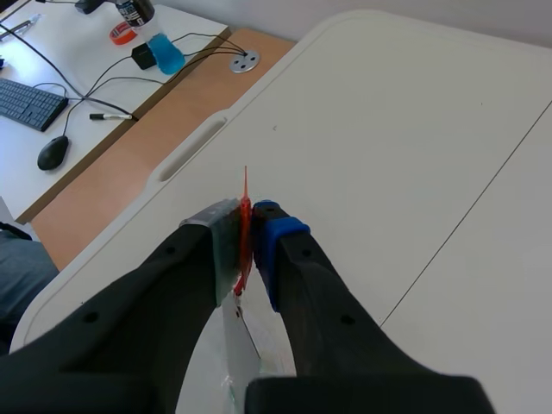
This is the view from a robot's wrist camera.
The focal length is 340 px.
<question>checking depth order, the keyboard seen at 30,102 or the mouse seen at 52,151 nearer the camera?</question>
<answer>The mouse</answer>
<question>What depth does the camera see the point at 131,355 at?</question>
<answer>7 cm</answer>
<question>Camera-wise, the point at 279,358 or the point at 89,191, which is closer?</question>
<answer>The point at 279,358</answer>
